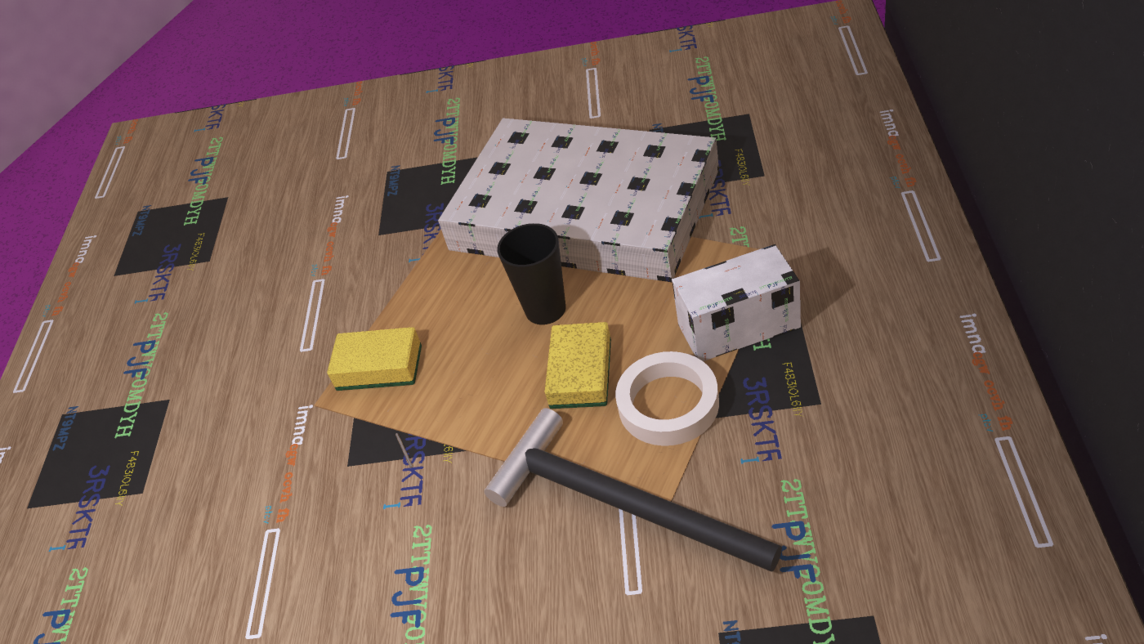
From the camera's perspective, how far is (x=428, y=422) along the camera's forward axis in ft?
3.798

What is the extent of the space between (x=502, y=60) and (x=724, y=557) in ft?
3.003

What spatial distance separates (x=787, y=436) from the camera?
3.504 feet

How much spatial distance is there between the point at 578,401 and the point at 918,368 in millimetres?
354

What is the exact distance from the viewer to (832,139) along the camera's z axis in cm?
136.4

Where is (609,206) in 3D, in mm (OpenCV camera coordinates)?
(45, -138, 1267)

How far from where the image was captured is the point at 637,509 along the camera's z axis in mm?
1014

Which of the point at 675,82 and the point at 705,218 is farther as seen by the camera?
the point at 675,82

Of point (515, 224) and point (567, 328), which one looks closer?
point (567, 328)

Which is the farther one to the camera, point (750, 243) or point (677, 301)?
point (750, 243)

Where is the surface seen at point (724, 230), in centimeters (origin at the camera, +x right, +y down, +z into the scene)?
(18.4, -11.0, 128.4)

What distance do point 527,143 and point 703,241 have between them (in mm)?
275

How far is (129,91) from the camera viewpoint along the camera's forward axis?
11.027 feet

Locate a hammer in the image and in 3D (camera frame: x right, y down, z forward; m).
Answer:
[620,495], at (0.047, 0.167, 1.023)

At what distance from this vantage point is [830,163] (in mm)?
1333

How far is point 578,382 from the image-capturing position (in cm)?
112.0

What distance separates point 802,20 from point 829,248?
1.576 ft

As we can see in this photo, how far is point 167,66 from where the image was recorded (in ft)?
11.234
